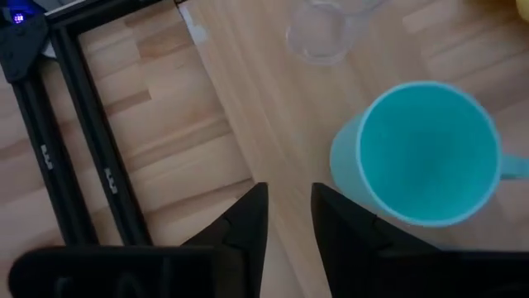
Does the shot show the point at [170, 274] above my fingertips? no
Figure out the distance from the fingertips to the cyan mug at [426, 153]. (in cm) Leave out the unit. 16.9
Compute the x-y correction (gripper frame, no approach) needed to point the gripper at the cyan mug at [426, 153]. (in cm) 12.3 to the right / 2.2 down
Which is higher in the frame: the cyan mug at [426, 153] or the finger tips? the cyan mug at [426, 153]
